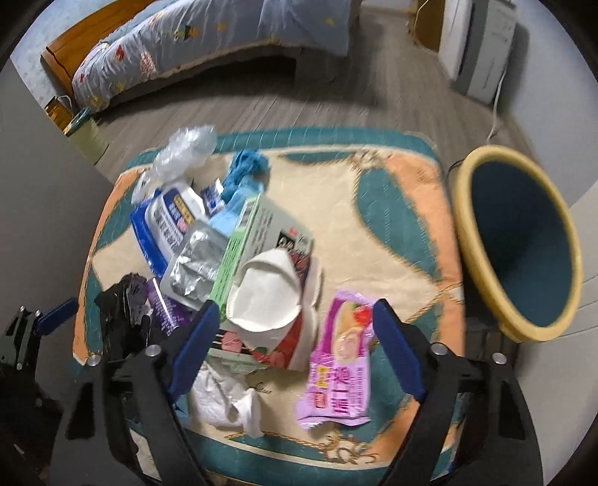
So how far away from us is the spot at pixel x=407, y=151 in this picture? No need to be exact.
24 cm.

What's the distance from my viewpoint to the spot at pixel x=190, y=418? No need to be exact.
16 cm.

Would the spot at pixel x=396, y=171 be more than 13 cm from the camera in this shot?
Yes.

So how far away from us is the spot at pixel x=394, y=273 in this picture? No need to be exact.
19 cm.

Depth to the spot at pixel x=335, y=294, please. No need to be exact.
19 cm.

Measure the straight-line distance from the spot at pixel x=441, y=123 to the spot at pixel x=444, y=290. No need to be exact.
71 cm.

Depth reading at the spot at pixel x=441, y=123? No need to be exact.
59 cm.

